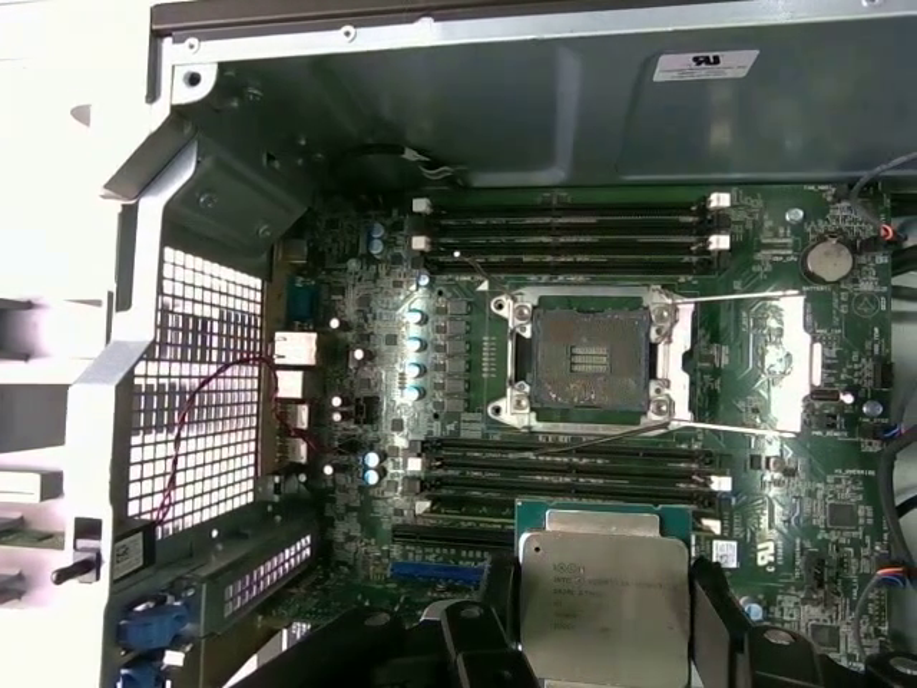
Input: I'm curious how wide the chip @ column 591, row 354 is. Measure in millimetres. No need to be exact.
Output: 47 mm
